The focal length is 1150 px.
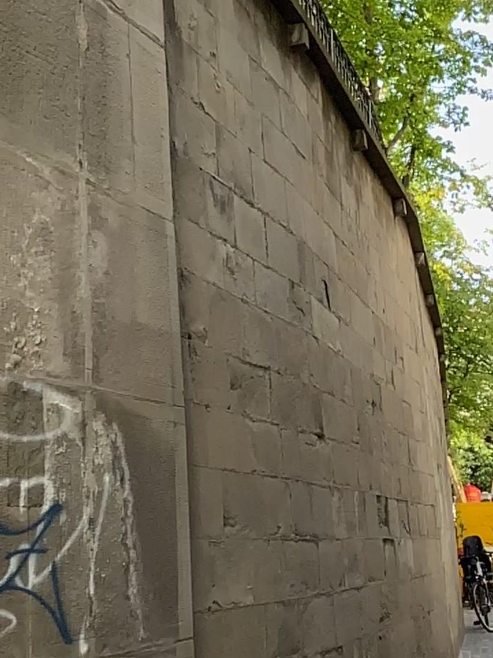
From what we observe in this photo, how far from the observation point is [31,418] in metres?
3.63

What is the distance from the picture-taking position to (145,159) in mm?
4484

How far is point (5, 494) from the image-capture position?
345cm

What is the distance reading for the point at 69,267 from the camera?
393 cm

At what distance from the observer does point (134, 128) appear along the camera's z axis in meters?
4.44

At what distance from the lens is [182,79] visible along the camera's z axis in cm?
498

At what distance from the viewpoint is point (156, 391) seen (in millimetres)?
4383

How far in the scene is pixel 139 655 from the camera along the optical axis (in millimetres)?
4073
